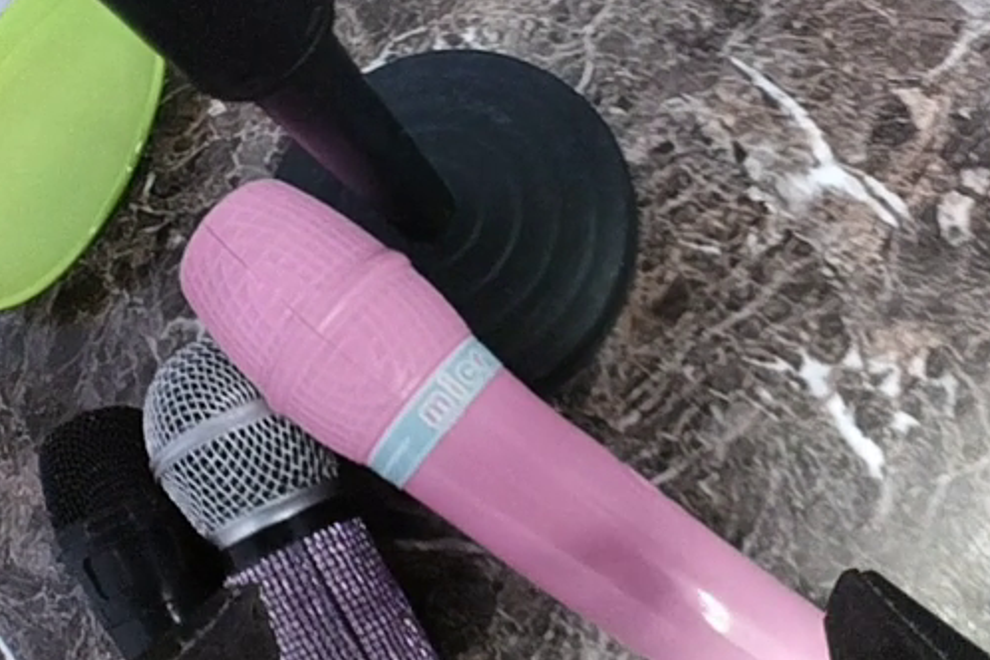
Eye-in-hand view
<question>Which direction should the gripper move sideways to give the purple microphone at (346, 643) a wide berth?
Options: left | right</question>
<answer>right</answer>
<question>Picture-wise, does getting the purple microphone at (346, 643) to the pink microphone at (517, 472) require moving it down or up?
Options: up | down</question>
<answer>up</answer>
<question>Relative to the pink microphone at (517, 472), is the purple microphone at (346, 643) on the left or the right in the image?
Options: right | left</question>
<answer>left</answer>
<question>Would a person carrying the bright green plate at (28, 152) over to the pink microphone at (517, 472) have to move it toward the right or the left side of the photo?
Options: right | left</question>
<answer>right</answer>
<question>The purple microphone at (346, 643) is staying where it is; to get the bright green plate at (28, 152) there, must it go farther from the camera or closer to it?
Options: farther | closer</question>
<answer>closer</answer>
